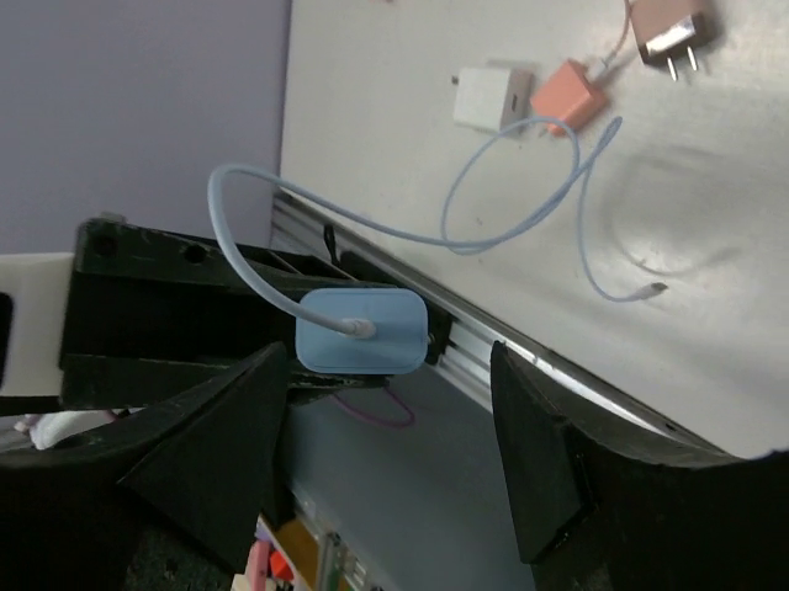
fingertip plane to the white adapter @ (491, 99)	0.316 meters
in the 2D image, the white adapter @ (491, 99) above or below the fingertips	Above
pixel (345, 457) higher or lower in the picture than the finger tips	Lower
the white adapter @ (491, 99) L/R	Right
